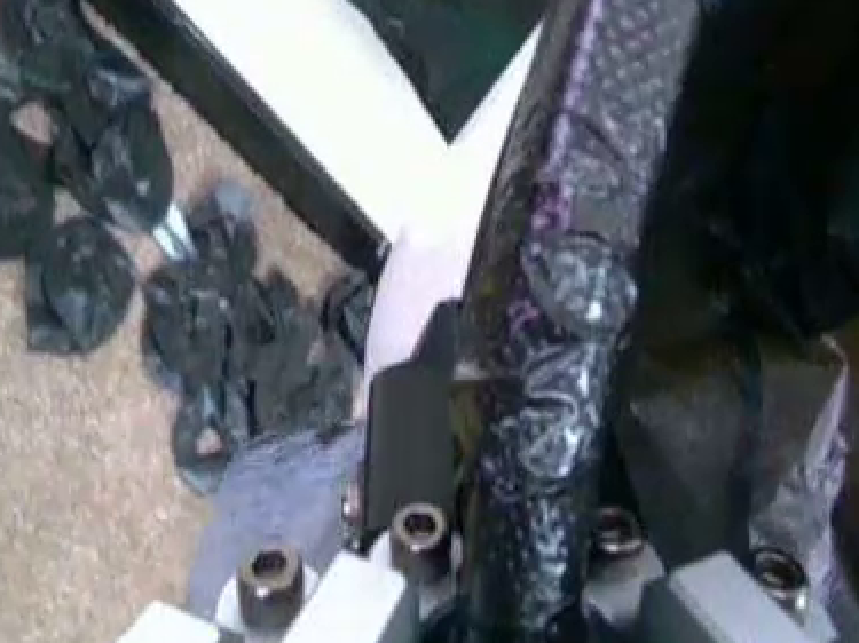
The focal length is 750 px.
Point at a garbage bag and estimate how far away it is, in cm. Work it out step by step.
Pixel: (81, 275)
Edges: (26, 286), (134, 286)
Apparent span = 134 − 26 = 108 px
Physical span ≈ 6.7 cm
Distance = focal length × physical span / apparent span = 750 × 6.7 / 108 = 46.5 cm
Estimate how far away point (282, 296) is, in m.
0.605
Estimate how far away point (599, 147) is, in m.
0.081
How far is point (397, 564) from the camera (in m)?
0.096
